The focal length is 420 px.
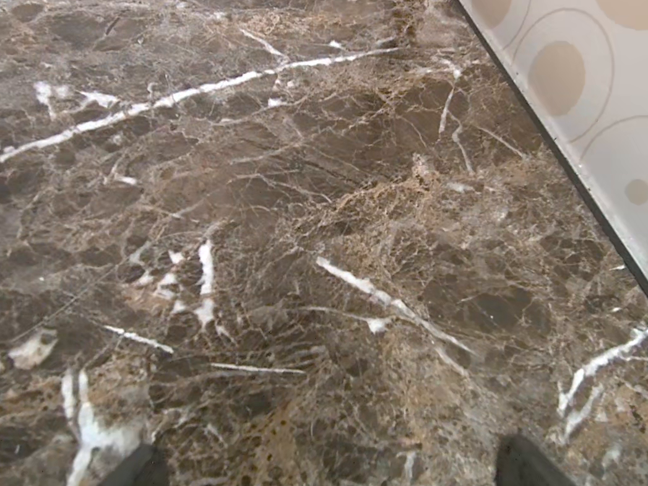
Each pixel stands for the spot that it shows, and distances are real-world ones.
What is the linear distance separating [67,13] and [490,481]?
1.090 feet

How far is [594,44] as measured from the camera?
0.309m

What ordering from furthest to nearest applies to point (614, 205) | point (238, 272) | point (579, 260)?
point (614, 205)
point (579, 260)
point (238, 272)

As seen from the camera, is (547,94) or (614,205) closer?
(614,205)

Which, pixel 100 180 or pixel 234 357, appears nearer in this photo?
pixel 234 357

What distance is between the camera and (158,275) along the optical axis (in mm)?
193

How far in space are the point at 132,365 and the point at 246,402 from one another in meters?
0.049

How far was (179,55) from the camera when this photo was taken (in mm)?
257

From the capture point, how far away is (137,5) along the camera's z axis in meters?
0.271

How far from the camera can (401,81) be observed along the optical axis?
0.921ft

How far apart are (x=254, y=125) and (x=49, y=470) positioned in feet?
0.574

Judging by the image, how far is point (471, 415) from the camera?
187 mm

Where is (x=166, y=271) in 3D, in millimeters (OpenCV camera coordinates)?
(-72, 12, 194)

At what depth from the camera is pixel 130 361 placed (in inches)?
6.88

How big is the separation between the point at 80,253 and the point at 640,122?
360 millimetres

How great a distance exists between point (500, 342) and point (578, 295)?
0.059 meters

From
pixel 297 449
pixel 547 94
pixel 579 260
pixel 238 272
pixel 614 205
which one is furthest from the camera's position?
pixel 547 94

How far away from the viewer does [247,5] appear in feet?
0.951

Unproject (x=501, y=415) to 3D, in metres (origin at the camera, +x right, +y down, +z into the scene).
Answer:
(0.080, 0.073, 0.190)

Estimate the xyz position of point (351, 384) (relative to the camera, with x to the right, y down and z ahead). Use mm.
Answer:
(12, 58, 185)

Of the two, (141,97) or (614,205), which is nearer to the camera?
(141,97)

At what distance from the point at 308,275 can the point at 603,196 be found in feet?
0.866

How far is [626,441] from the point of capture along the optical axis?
0.194m
